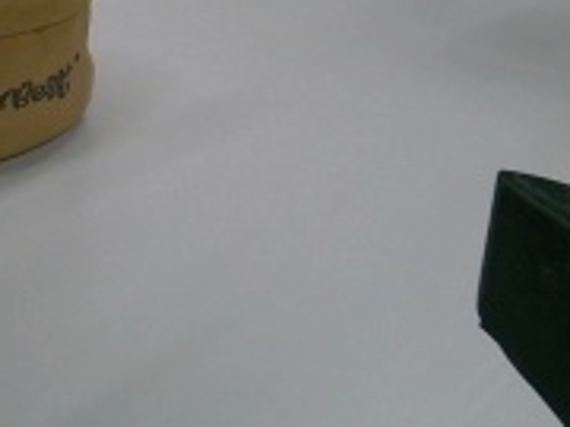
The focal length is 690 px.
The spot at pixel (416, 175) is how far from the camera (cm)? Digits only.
32
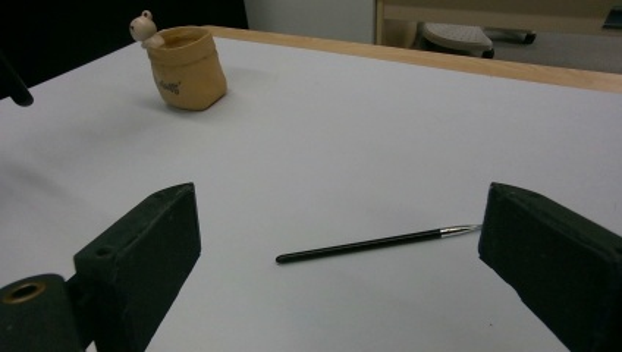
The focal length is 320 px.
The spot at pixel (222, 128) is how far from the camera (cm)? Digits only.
35
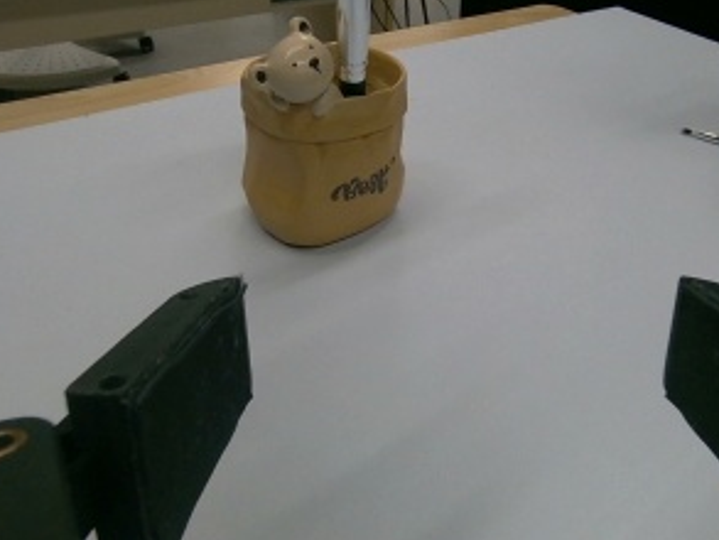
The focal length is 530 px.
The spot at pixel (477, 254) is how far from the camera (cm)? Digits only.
28
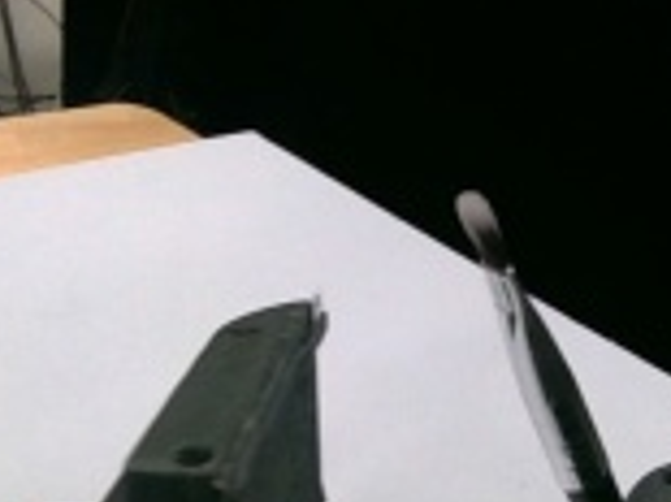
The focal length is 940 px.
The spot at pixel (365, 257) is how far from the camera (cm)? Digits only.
51
